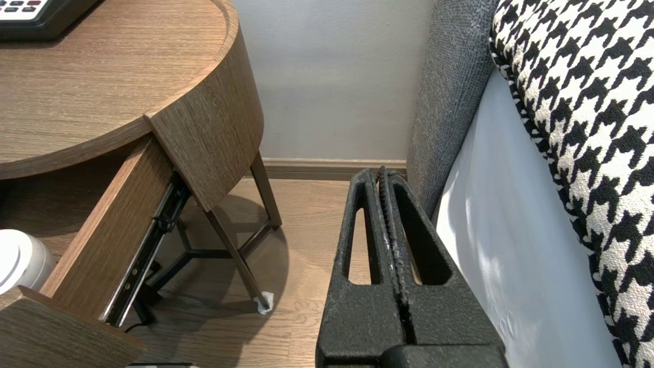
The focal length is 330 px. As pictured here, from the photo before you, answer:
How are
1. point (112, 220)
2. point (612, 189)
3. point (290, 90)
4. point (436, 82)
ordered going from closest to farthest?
point (612, 189)
point (112, 220)
point (436, 82)
point (290, 90)

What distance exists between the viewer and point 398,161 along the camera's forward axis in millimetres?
909

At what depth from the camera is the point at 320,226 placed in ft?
3.182

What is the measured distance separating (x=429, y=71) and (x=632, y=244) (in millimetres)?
424

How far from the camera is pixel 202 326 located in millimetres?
800

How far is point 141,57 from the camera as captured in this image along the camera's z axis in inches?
13.63

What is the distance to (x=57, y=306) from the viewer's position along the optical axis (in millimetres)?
221

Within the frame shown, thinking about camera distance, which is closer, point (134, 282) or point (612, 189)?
point (612, 189)

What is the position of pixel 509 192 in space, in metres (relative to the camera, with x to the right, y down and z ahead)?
(0.150, 0.006, 0.274)

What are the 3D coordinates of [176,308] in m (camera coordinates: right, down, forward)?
(-0.385, 0.310, 0.830)

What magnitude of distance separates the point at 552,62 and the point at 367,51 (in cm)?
52.7

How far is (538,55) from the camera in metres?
0.178

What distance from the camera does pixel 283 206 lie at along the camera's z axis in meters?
1.022

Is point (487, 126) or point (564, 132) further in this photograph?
point (487, 126)

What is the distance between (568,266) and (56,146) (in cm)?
39.9

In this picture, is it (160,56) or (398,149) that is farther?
(398,149)

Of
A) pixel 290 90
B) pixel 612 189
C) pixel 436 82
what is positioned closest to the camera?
pixel 612 189

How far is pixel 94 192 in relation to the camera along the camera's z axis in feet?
1.277

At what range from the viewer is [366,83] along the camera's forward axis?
71.5 cm

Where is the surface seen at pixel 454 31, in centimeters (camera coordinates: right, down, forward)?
(13.8, -16.8, 35.8)

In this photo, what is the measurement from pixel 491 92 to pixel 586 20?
0.178 meters

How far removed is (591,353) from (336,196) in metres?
0.857

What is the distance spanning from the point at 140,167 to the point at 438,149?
0.369m
